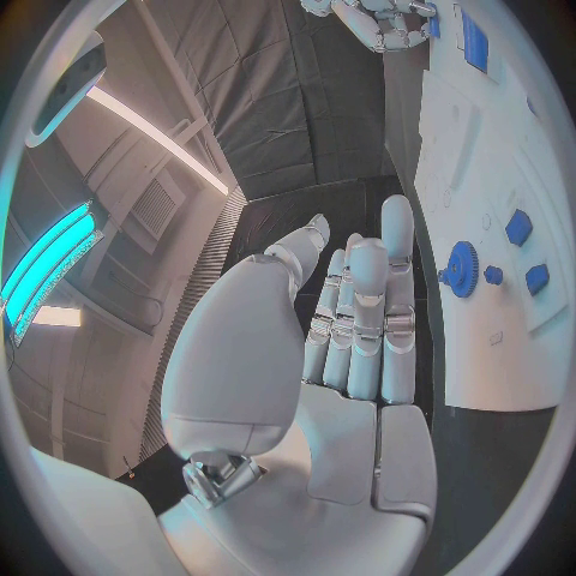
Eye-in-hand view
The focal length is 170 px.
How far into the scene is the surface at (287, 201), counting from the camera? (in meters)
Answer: Estimated at 1.146 m.
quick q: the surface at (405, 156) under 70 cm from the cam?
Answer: yes
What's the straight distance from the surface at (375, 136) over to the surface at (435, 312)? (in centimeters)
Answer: Estimated: 100.4 cm.
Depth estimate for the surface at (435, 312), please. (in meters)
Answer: Around 0.227 m.
